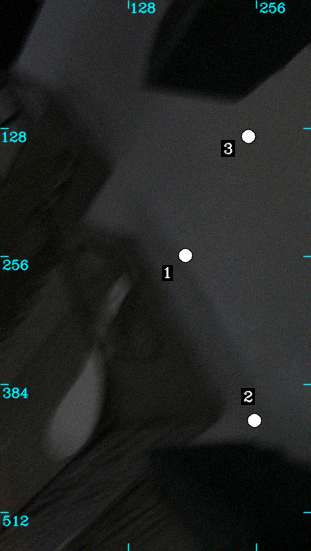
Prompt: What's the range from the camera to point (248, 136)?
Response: about 274 mm

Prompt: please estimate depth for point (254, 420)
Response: about 236 mm

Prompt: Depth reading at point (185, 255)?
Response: about 293 mm

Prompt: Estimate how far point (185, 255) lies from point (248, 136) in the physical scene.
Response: about 79 mm

